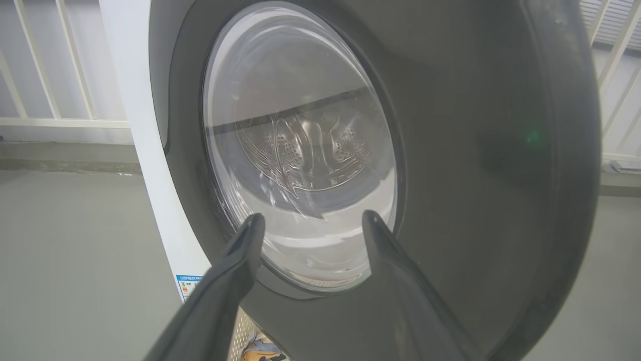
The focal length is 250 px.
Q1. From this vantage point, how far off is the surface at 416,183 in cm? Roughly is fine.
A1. 16 centimeters.

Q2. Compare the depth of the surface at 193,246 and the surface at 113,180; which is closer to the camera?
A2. The surface at 193,246.

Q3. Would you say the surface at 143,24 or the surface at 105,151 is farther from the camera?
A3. The surface at 105,151.

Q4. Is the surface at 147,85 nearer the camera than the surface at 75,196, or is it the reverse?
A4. The surface at 147,85.

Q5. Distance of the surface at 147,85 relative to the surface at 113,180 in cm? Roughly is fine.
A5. 107 centimeters.

